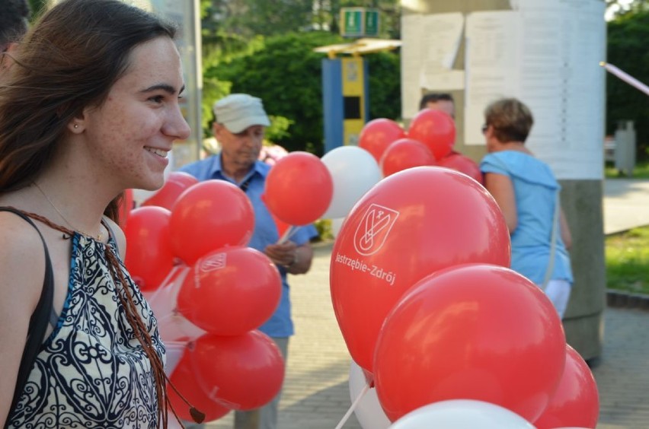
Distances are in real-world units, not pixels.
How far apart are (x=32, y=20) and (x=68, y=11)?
0.42 metres

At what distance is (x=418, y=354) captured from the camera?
1.98 m

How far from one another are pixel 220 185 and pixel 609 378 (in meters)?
4.44

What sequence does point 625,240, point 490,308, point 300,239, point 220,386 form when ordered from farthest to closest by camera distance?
point 625,240, point 300,239, point 220,386, point 490,308

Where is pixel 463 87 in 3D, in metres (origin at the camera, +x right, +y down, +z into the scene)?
(0.93, -0.86, 6.51)

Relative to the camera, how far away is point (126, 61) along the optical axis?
2086mm

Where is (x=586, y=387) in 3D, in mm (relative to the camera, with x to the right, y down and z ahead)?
(635, 421, 2355)

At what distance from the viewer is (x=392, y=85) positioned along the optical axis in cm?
2717

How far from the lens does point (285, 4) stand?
4025 centimetres

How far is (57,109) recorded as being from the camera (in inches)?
80.7

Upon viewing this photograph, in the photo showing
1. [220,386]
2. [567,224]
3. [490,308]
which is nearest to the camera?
[490,308]

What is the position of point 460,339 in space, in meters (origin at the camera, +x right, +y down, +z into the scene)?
(0.27, 0.25, 1.94)

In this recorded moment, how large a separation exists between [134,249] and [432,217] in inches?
64.3

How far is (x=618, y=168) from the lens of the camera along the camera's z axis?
2716cm

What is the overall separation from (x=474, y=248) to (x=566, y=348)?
31cm

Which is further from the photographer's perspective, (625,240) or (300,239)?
(625,240)

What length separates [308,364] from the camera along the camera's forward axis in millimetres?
7695

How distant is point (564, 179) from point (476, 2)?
1.34 m

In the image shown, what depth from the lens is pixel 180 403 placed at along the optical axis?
10.8 ft

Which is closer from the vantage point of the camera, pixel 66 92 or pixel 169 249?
pixel 66 92

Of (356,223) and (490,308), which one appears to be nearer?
(490,308)

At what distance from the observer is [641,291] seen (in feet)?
33.4

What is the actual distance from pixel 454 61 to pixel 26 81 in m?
4.82
